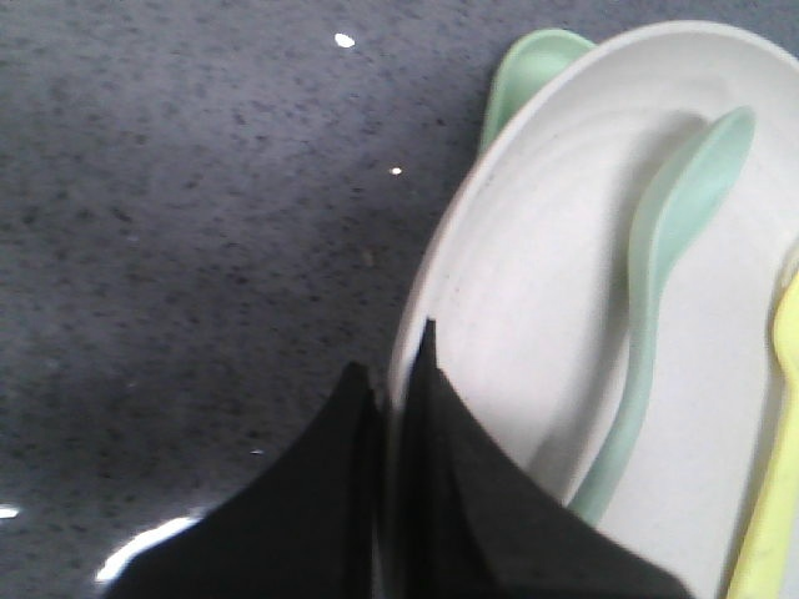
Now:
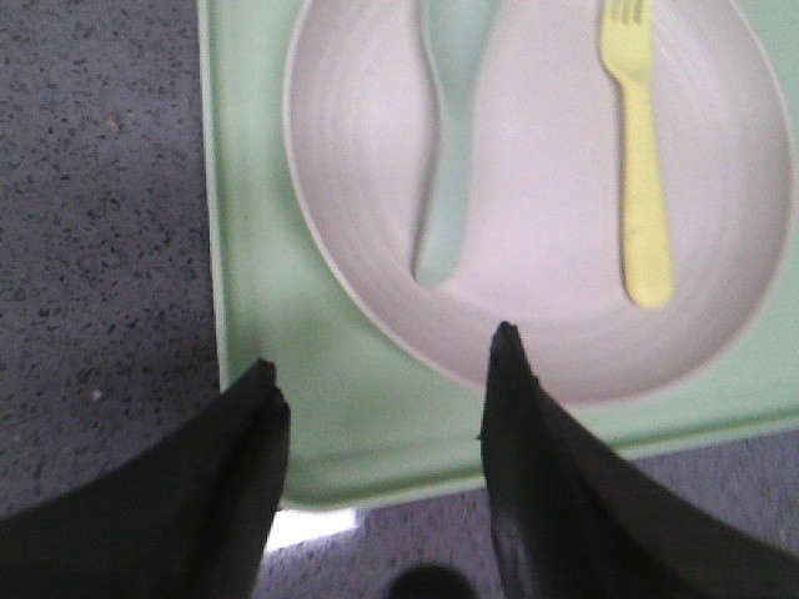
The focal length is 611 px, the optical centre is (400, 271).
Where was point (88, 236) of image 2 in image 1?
[317, 362]
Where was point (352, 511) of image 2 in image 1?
out of view
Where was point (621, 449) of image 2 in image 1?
out of view
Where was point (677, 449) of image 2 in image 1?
out of view
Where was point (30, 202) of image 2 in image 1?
[278, 314]
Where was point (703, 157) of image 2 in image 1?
out of view
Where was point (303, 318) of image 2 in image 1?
hidden
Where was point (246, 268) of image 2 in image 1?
hidden
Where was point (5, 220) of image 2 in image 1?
[252, 326]
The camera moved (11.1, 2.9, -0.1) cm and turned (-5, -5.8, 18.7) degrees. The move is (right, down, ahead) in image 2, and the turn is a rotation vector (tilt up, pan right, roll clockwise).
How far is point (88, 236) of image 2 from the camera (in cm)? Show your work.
In image 1: (317, 362)
Lens distortion: small
Corrected for the turn = (317, 362) rotated by (5, 5.8, -18.7) degrees = (403, 320)
Parallax in x = 403 - 88 = 315 px
Pixels from centre = 403 - 400 = 3 px
Depth = (focal length * move right - pixels from centre * move ahead) / parallax = (611 * 11.1 - 3 * (-0.1)) / 315 = (6782.1 - (-0.3)) / 315 = 6782.4 / 315 = 21.5 cm
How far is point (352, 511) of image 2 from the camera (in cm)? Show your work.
In image 1: out of view, so can't triangulate
Depth: about 22.8 cm
